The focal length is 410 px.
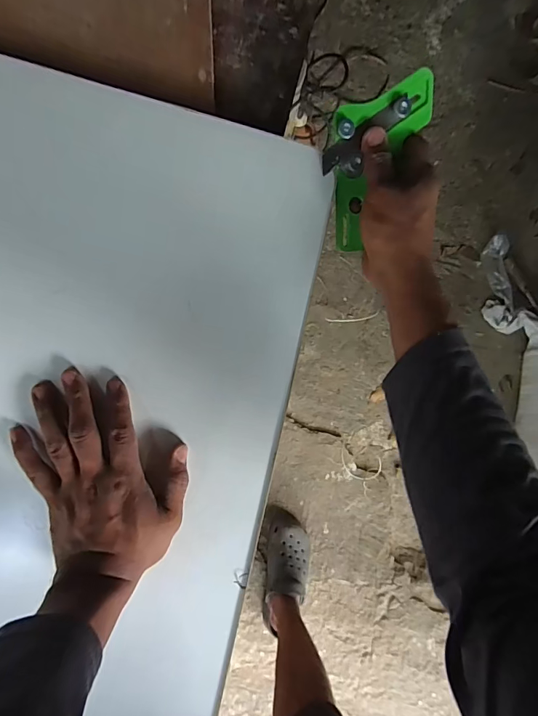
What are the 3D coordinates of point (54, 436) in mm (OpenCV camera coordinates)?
(-181, 66, 349)

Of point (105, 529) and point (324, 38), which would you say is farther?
point (324, 38)

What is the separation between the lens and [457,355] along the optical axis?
32.6 centimetres

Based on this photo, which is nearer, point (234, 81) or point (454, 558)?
point (454, 558)

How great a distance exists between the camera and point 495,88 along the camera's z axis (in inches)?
51.86

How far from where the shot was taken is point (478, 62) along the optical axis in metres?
1.304

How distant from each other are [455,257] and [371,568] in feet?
3.178

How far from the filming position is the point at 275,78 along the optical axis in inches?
16.44

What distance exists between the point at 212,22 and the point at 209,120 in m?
0.121

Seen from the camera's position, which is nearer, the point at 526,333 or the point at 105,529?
the point at 105,529

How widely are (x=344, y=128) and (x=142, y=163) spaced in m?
0.186

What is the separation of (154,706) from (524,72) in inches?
70.40

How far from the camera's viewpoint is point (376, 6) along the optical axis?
1266 mm

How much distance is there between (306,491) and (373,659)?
502 mm

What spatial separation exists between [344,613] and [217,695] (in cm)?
90.9

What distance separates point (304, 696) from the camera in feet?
2.625

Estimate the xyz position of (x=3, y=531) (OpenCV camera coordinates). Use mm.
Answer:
(-296, 195, 463)

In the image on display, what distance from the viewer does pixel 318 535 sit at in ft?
3.947

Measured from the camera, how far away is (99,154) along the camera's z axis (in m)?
0.375

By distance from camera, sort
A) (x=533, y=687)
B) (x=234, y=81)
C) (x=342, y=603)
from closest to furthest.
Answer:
(x=533, y=687) < (x=234, y=81) < (x=342, y=603)

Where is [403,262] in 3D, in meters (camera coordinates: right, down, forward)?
(0.114, -0.081, 0.350)

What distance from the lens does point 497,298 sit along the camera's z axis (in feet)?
4.117

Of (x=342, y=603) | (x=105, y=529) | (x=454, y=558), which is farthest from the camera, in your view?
(x=342, y=603)
